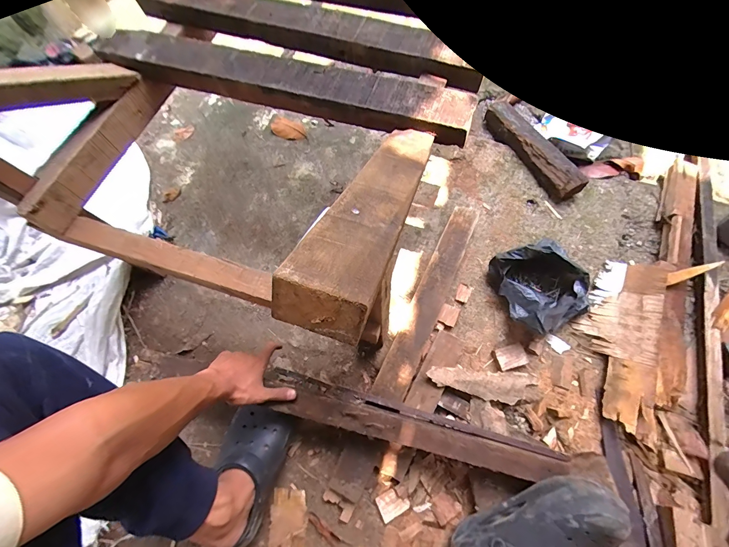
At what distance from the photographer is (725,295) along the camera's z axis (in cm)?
66.7

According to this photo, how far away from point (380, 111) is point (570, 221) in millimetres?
546

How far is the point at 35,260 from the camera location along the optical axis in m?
0.733

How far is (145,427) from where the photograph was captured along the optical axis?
296mm

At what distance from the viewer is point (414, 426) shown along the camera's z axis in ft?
1.774

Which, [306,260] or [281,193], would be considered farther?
[281,193]

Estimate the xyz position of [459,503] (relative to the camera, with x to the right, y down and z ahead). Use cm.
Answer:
(17.3, 41.5, 59.8)

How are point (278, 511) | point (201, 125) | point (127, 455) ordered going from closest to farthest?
point (127, 455)
point (278, 511)
point (201, 125)

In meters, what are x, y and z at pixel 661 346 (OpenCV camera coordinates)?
(0.543, 0.133, 0.604)

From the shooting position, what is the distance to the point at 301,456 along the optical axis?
2.077 ft

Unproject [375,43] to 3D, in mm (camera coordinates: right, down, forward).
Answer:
(16, -353, 509)

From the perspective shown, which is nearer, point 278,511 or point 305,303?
point 305,303

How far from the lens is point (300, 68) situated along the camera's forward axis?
0.500 m

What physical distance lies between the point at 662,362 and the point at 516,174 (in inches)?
19.06

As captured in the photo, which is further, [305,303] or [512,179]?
[512,179]

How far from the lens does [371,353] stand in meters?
0.694

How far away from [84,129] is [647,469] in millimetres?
1103

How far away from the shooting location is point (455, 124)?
0.444 meters

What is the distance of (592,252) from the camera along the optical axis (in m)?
0.732

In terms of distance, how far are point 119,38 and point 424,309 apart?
0.706m

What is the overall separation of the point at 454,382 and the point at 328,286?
510 millimetres

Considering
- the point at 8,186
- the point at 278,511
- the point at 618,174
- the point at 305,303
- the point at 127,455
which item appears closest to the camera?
the point at 305,303

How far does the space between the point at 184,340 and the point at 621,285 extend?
3.043 feet
